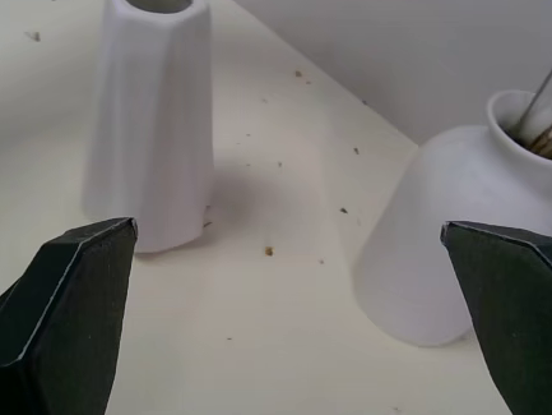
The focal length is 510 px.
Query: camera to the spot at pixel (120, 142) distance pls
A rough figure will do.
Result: ~24 centimetres
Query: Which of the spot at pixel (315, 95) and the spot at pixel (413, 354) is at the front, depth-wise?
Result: The spot at pixel (413, 354)
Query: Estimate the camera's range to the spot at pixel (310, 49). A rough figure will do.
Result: ~48 centimetres
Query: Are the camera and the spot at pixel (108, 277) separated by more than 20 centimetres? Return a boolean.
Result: False
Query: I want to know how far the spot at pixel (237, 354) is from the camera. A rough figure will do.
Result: ~28 centimetres
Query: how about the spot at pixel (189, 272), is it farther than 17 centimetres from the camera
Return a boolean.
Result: True
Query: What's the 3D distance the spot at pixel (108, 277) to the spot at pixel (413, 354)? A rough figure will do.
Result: ~25 centimetres
